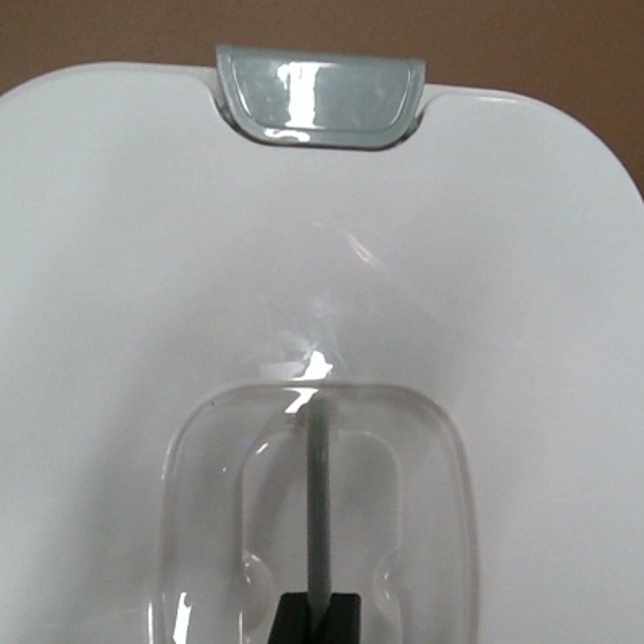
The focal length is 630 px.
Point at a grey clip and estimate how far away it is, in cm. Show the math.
Pixel: (289, 97)
Endpoints: (223, 92), (416, 107)
Apparent size = √((416 - 223)² + (107 - 92)²) = 194 px
Real size ≈ 6.0 cm
Distance = focal length · real size / apparent size = 630 · 6.0 / 194 = 19.5 cm
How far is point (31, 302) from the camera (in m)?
0.185
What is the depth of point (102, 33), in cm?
27.0
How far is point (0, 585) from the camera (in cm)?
17.7
